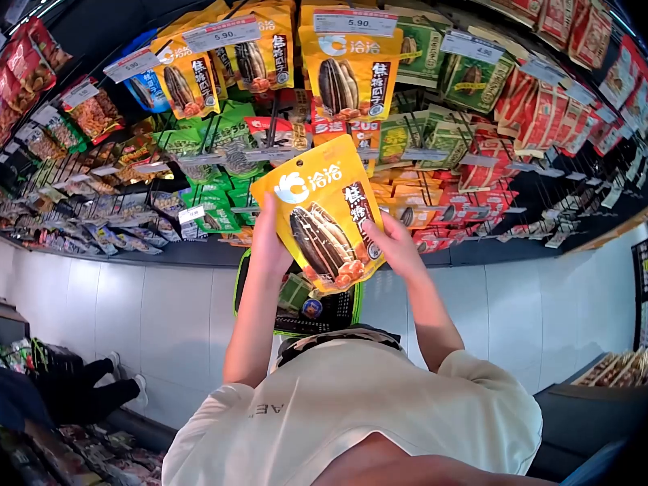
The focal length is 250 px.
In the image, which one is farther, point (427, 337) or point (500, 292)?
point (500, 292)

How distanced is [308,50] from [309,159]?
0.606 ft

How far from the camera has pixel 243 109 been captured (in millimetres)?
575

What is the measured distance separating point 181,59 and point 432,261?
1483mm

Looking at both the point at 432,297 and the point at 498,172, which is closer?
the point at 432,297

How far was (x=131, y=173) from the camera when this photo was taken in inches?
27.76

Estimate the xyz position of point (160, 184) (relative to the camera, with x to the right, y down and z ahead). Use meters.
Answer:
(-0.643, -0.223, 0.810)

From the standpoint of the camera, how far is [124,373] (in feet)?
3.871

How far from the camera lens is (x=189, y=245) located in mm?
1402

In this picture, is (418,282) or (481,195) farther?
(481,195)

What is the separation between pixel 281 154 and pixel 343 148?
206 millimetres

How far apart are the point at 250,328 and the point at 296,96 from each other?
60.7 centimetres

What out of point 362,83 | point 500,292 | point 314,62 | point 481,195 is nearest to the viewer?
point 314,62

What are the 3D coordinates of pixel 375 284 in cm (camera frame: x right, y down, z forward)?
(29.3, 23.7, 139.8)

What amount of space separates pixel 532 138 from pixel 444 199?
47.6cm

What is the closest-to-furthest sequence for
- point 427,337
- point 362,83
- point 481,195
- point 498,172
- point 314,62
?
point 314,62 → point 362,83 → point 427,337 → point 498,172 → point 481,195

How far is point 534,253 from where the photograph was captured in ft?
4.207

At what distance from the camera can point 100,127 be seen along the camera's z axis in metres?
0.395

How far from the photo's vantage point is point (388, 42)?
0.882 feet

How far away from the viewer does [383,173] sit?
2.774ft

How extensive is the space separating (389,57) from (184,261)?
1559 mm

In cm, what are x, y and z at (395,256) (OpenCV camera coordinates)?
(10.8, 2.1, 36.3)

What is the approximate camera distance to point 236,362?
350 mm
